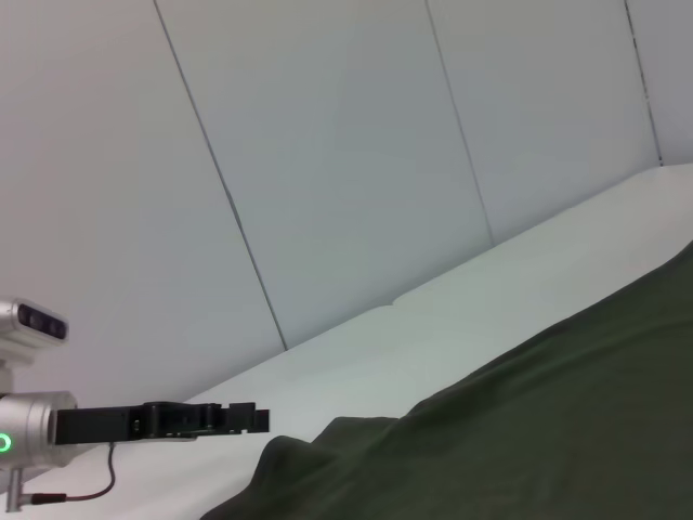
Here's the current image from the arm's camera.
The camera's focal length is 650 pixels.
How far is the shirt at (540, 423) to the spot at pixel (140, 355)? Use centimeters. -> 53.9 cm.
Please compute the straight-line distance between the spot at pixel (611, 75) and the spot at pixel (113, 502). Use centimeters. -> 101.1 cm.
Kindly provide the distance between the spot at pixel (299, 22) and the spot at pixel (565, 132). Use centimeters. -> 50.2 cm.
